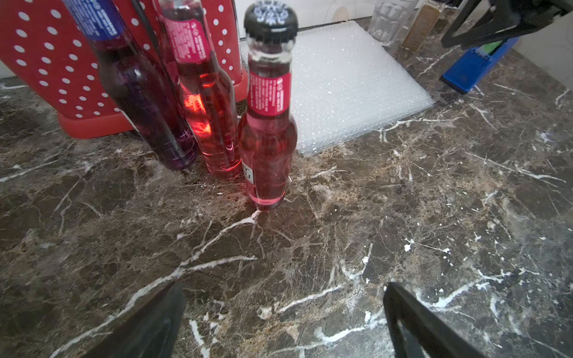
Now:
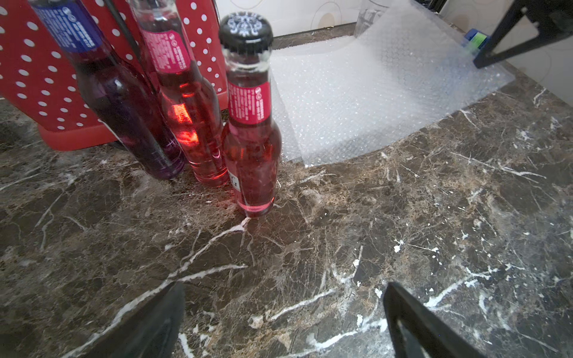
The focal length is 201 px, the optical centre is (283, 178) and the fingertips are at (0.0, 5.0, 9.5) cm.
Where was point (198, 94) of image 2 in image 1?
[216, 84]
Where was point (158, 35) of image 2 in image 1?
[180, 24]
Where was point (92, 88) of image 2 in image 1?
[113, 76]
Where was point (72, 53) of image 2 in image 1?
[96, 41]
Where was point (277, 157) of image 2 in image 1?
[292, 151]
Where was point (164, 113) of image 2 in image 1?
[181, 103]
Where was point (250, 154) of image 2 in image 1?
[266, 146]
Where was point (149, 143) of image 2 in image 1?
[164, 133]
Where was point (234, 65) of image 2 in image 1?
[258, 54]
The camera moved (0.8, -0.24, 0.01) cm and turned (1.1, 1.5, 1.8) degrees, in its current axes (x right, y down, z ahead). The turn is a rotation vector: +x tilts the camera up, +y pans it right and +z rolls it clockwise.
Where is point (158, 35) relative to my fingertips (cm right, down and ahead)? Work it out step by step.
In image 1: (180, 24)
Lens distortion: small
Corrected for the turn = (180, 24) rotated by (-1.1, -1.5, -1.8) degrees = (170, 31)
Disparity in x = 170 - 158 = 12 px
Pixels from centre = 170 - 283 = -113 px
Depth = (focal length × move right - pixels from centre × move ahead) / disparity = (201 × 0.8 - (-113) × 0.01) / 12 = (160.8 - (-1.13)) / 12 = 161.93 / 12 = 13.5 cm
Right of the camera ≈ -8.4 cm
Down from the camera ≈ -9.1 cm
Offset = (right, down, depth) - fingertips = (-8.4, -9.1, 13.5) - (0.0, 5.0, 9.5) = (-8.4, -14.1, 4.0) cm
Between the fingers? no
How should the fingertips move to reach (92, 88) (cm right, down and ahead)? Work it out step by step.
In image 1: (113, 76)
Lens distortion: small
Corrected for the turn = (113, 76) rotated by (-1.1, -1.5, -1.8) degrees = (102, 84)
Disparity in x = 102 - 92 = 10 px
Pixels from centre = 102 - 283 = -181 px
Depth = (focal length × move right - pixels from centre × move ahead) / disparity = (201 × 0.8 - (-181) × 0.01) / 10 = (160.8 - (-1.81)) / 10 = 162.61 / 10 = 16.3 cm
Right of the camera ≈ -15.6 cm
Down from the camera ≈ -6.9 cm
Offset = (right, down, depth) - fingertips = (-15.6, -6.9, 16.3) - (0.0, 5.0, 9.5) = (-15.6, -11.9, 6.8) cm
Between the fingers? no
